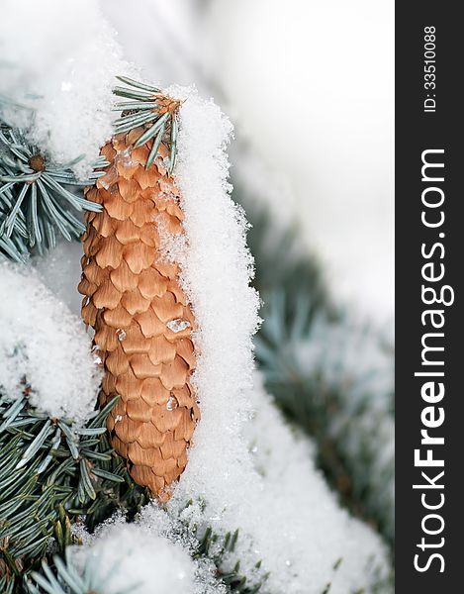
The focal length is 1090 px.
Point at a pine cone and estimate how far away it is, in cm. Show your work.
Position in the image: (141, 315)
Endpoints: (124, 137), (162, 499)
Apparent size = sqrt((162 - 124)^2 + (499 - 137)^2) = 364 px
True size ≈ 9.8 cm
Distance from the camera = focal length * true size / apparent size = 1090 * 9.8 / 364 = 29.3 cm
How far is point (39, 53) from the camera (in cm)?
27.7
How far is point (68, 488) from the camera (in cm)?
29.9
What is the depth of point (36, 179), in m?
0.28
